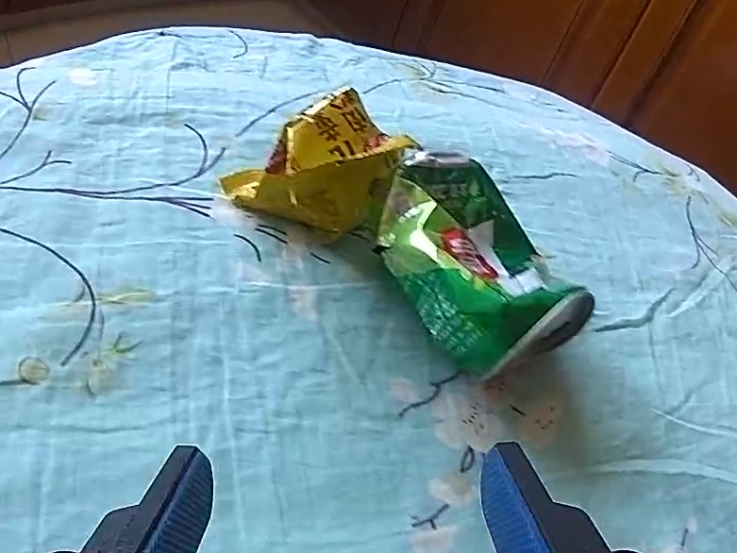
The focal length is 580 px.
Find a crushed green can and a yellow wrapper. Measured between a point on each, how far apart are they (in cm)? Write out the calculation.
Crushed green can: pixel (487, 297), depth ≈ 17.9 cm
Yellow wrapper: pixel (329, 161), depth ≈ 19.5 cm
Gap across the image ≈ 6.8 cm
Depth gap = 19.5 − 17.9 = 1.6 cm
Distance = √(gap across the image² + depth gap²) = √(6.8² + 1.6²) = 7.0 cm
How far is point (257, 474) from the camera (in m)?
0.170
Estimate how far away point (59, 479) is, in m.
0.151
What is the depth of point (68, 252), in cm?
19.8
